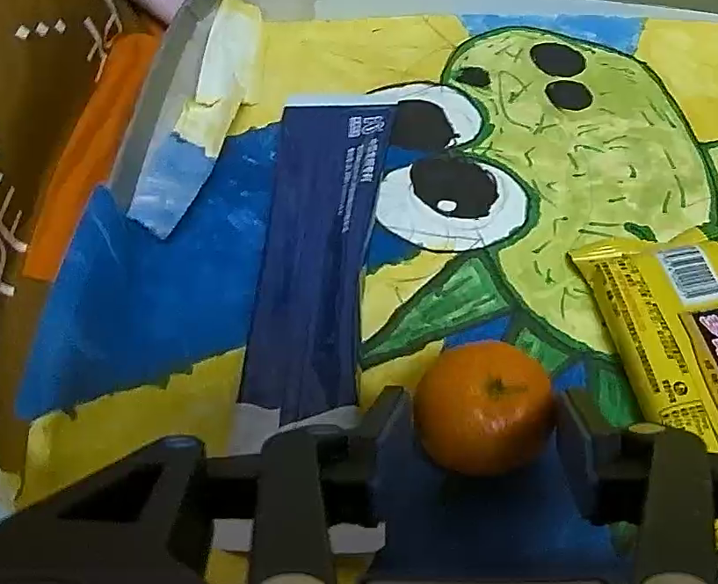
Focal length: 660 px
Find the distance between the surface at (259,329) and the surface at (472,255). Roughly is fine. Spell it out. Seven centimetres
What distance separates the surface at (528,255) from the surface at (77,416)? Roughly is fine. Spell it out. Fifteen centimetres
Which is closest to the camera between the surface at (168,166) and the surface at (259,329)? The surface at (259,329)
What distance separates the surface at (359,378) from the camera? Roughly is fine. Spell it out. Eighteen centimetres
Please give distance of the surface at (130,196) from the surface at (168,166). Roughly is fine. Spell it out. Two centimetres
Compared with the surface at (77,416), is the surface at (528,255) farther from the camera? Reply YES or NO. YES
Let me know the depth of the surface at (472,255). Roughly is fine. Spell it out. Twenty-one centimetres
